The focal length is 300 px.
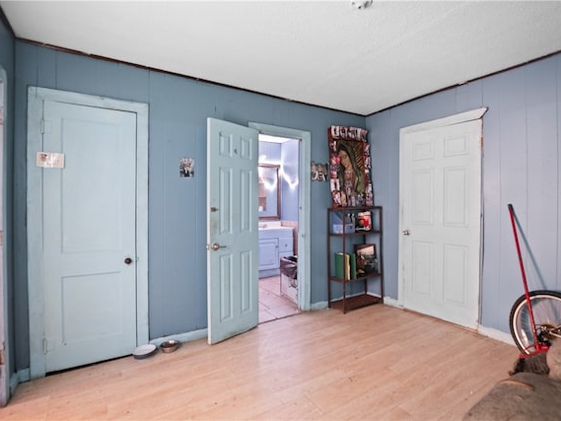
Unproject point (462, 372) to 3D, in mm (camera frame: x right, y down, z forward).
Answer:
(1388, 1229, 2245)

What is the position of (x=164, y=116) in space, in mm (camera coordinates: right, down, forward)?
(-1045, -844, 2726)

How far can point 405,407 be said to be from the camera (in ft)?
6.13

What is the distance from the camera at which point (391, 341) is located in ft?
9.13

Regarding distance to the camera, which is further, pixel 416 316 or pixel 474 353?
pixel 416 316

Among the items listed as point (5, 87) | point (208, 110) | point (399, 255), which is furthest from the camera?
point (399, 255)

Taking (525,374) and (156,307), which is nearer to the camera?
(525,374)

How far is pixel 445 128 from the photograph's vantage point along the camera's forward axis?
3179 millimetres

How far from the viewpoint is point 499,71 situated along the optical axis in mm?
2703

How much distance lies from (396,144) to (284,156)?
103 inches

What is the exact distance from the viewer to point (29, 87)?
2239 mm

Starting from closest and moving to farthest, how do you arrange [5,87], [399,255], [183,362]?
[5,87] < [183,362] < [399,255]

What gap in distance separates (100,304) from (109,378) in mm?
564

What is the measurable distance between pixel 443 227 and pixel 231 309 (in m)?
2.41

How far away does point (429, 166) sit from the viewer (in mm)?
3343

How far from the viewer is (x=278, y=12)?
6.15 feet

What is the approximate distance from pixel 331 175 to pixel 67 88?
273 cm

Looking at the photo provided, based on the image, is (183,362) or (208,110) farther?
(208,110)

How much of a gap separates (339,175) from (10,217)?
10.4 feet

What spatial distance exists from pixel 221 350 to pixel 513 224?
2.79 m

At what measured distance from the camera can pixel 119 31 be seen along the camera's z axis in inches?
82.7

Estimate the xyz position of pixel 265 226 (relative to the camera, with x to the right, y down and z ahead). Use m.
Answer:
(-0.28, 0.30, 5.72)

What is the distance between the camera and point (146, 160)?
2626 millimetres
